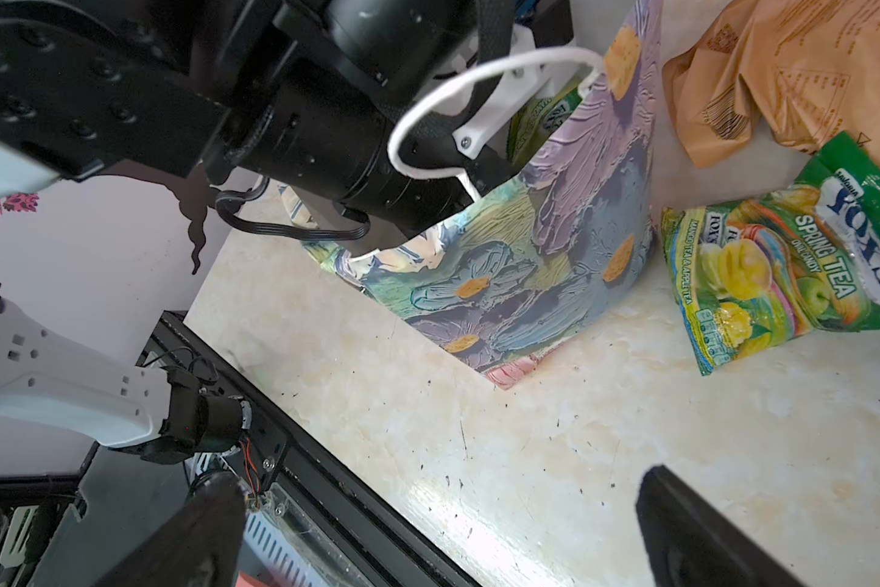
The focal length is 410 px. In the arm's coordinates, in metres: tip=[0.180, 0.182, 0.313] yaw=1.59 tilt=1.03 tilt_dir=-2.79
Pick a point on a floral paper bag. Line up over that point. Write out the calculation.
Floral paper bag: pixel (499, 283)
Going straight down, the gripper lands at: (613, 485)
Gap right in the image ~ -0.017 m
Gap up in the image ~ 0.095 m
Image right, in the arm's axes = (cos(yaw), sin(yaw)) = (cos(1.59), sin(1.59)) = (-0.019, 1.000)
Image up, in the arm's axes = (-sin(yaw), cos(yaw)) = (-1.000, -0.019)
Move = gap right * image right + gap up * image up = -0.017 * (-0.019, 1.000) + 0.095 * (-1.000, -0.019) = (-0.095, -0.019) m
Goal = tip + move = (0.180, 0.182) + (-0.095, -0.019) = (0.085, 0.163) m
Length of the move = sqrt((-0.095)**2 + (-0.019)**2) = 0.097 m
Lined up before the move (within 0.02 m)? 0.097 >= 0.02, so no
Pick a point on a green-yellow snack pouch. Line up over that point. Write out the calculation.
Green-yellow snack pouch: pixel (824, 255)
Going straight down, the gripper lands at: (613, 485)
Gap right in the image ~ 0.169 m
Gap up in the image ~ 0.131 m
Image right, in the arm's axes = (cos(yaw), sin(yaw)) = (cos(1.59), sin(1.59)) = (-0.019, 1.000)
Image up, in the arm's axes = (-sin(yaw), cos(yaw)) = (-1.000, -0.019)
Move = gap right * image right + gap up * image up = 0.169 * (-0.019, 1.000) + 0.131 * (-1.000, -0.019) = (-0.134, 0.167) m
Goal = tip + move = (0.180, 0.182) + (-0.134, 0.167) = (0.046, 0.349) m
Length of the move = sqrt((-0.134)**2 + 0.167**2) = 0.214 m
Lined up before the move (within 0.02 m)? 0.214 >= 0.02, so no
